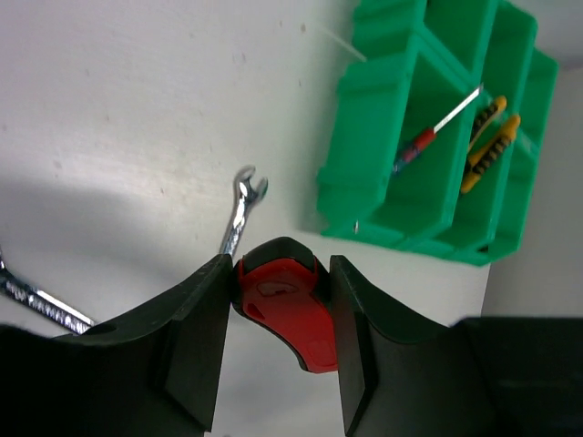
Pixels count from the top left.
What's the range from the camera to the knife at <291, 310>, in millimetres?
138
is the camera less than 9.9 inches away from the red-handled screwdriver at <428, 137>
no
